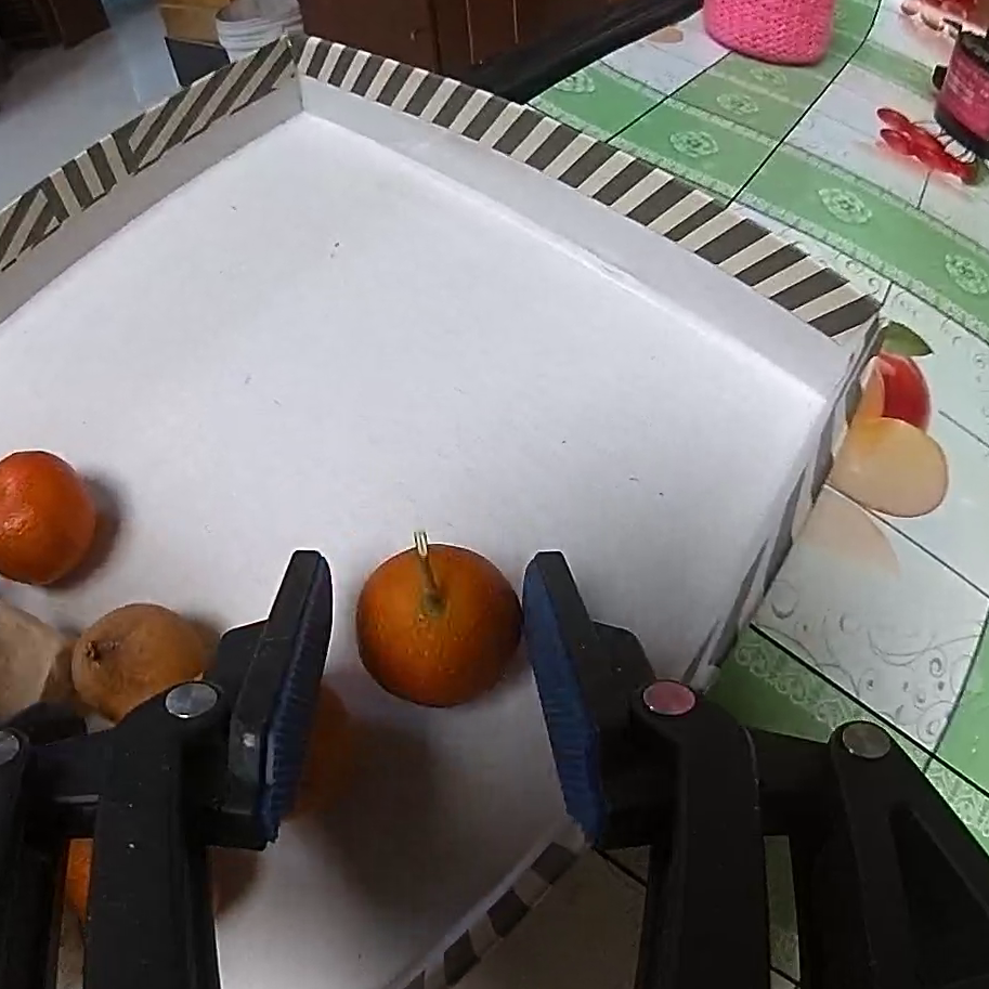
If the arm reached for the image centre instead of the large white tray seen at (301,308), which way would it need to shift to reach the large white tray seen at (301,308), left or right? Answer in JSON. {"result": "left"}
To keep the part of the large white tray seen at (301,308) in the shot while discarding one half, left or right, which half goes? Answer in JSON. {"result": "right"}
